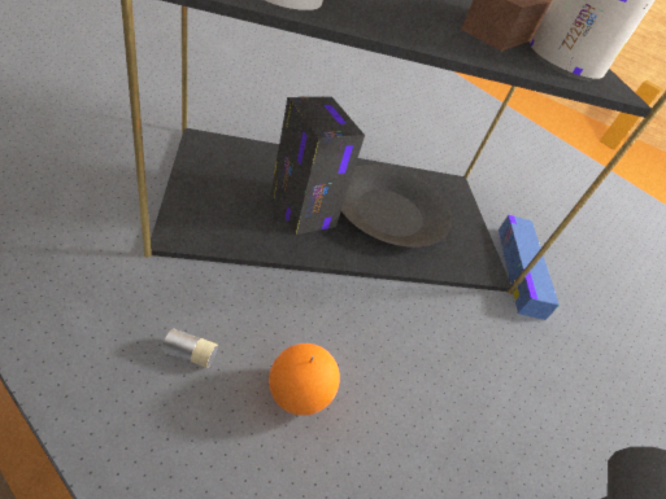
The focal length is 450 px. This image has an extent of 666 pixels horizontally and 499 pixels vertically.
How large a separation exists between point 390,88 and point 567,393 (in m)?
0.792

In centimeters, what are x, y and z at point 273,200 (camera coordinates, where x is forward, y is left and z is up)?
(69.2, 9.0, 7.5)

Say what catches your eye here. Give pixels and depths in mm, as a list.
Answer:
- battery (190, 348): 478 mm
- box (536, 281): 657 mm
- block (506, 13): 454 mm

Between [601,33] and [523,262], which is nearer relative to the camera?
[601,33]

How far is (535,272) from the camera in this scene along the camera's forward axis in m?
0.671

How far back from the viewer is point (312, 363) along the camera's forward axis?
0.448 metres

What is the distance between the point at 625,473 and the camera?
312mm

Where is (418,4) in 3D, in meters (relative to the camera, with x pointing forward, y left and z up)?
(0.516, -0.098, 0.281)

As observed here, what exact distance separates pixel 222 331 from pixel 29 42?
70.5cm

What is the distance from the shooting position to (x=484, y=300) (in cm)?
66.1

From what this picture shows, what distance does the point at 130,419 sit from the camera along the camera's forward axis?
441mm

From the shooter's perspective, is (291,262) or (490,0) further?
(291,262)

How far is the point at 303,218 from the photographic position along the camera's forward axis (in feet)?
2.072

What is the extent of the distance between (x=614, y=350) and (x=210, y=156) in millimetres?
687

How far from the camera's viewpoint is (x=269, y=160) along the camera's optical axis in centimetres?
76.0

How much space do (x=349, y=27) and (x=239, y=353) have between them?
35.4cm

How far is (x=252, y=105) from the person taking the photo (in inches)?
34.82

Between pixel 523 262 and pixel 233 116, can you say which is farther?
pixel 233 116
